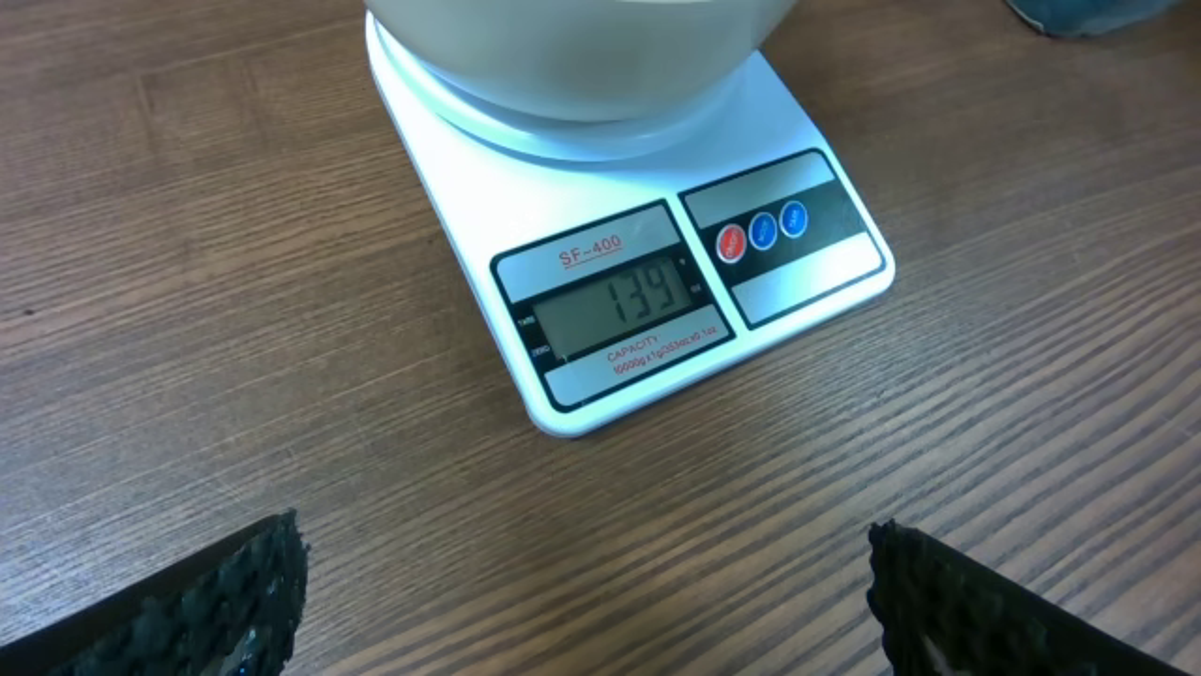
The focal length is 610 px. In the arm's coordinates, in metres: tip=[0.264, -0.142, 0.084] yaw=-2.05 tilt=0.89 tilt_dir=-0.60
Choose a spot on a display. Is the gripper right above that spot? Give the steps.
Display: at (620, 303)
Spot straight below the gripper: (552, 582)
Offset right in the picture ≈ 0.017 m
Offset up in the picture ≈ 0.084 m
Picture right, in the arm's axes = (cos(yaw), sin(yaw)) = (cos(-2.05), sin(-2.05)) = (-0.461, -0.887)
Picture up, in the arm's axes = (-sin(yaw), cos(yaw)) = (0.887, -0.461)
Move = offset right × picture right + offset up × picture up = 0.017 × (-0.461, -0.887) + 0.084 × (0.887, -0.461) = (0.067, -0.054) m
New position = tip + move = (0.264, -0.142) + (0.067, -0.054) = (0.331, -0.196) m
Length of the move = √(0.067² + (-0.054)²) = 0.086 m
Lined up (within 0.02 m)? 0.086 ≥ 0.02, so no
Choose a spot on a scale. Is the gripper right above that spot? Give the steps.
Scale: at (665, 237)
Spot straight below the gripper: (552, 582)
Offset right in the picture ≈ 0.033 m
Offset up in the picture ≈ 0.111 m
Picture right, in the arm's axes = (cos(yaw), sin(yaw)) = (cos(-2.05), sin(-2.05)) = (-0.461, -0.887)
Picture up, in the arm's axes = (-sin(yaw), cos(yaw)) = (0.887, -0.461)
Move = offset right × picture right + offset up × picture up = 0.033 × (-0.461, -0.887) + 0.111 × (0.887, -0.461) = (0.083, -0.080) m
New position = tip + move = (0.264, -0.142) + (0.083, -0.080) = (0.347, -0.222) m
Length of the move = √(0.083² + (-0.080)²) = 0.115 m
Lined up (within 0.02 m)? 0.115 ≥ 0.02, so no
